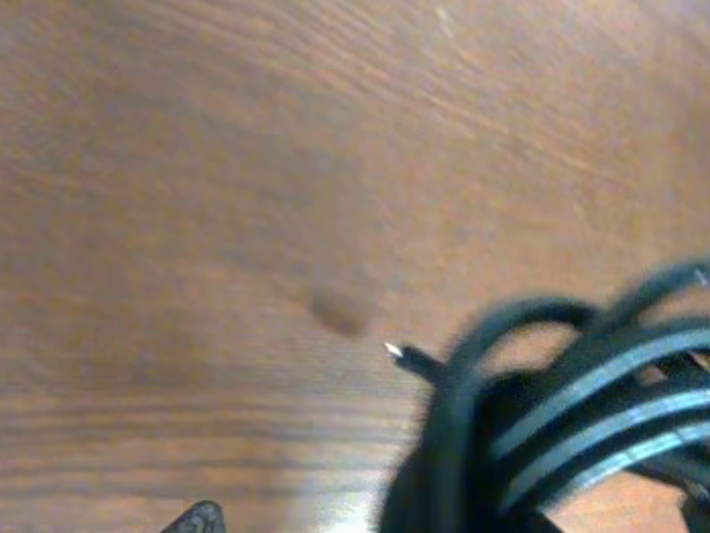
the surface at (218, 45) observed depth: 9.8 inches
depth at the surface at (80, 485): 8.0 inches
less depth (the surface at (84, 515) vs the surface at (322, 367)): The surface at (84, 515)
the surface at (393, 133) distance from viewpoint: 11.9 inches
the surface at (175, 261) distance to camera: 9.1 inches
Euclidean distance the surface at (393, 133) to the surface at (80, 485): 7.5 inches
